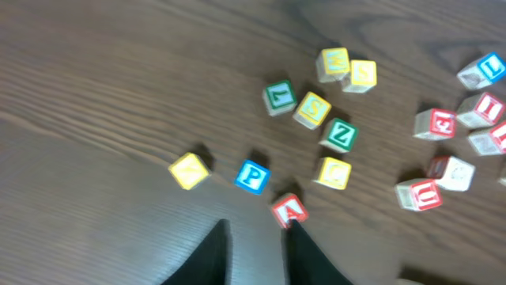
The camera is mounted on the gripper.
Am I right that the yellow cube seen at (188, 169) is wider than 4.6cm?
no
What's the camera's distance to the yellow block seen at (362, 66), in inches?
12.0in
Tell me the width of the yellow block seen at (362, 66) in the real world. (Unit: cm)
2.9cm
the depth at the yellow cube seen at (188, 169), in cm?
28.4cm
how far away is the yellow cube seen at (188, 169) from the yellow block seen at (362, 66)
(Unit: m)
0.235m
